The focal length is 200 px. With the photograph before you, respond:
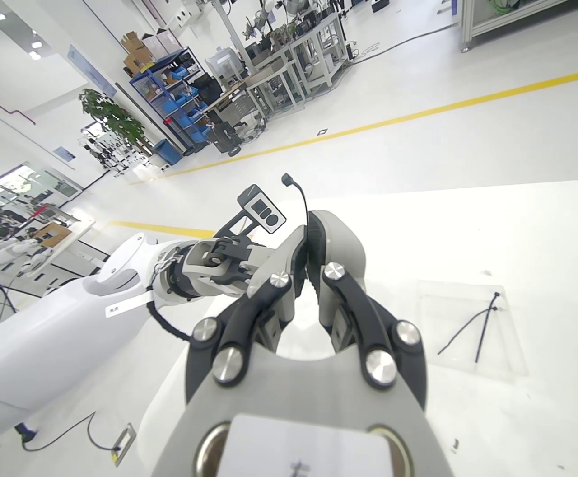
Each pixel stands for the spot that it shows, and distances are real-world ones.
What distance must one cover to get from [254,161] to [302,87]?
1847mm

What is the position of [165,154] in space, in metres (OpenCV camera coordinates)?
(-3.307, -1.620, 4.723)

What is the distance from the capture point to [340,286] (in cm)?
8.1

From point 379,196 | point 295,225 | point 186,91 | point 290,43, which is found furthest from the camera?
point 186,91

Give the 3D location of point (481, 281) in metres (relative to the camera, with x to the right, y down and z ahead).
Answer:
(0.251, 0.084, 0.288)

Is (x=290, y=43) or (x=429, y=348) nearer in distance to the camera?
(x=429, y=348)

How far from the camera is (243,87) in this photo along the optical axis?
11.844ft

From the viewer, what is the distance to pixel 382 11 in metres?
4.602

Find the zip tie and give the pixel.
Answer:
(304,203)

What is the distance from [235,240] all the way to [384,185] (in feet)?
4.875

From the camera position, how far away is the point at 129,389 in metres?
1.407

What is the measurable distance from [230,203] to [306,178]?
100.9 cm

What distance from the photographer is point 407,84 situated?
2.375 metres

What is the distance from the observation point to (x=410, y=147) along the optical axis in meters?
1.663

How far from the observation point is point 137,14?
162.57 inches

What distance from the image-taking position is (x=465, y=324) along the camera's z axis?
0.265m

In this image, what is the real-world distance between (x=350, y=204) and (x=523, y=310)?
345 mm

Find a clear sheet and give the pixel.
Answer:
[510,352]

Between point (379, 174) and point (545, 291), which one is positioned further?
point (379, 174)
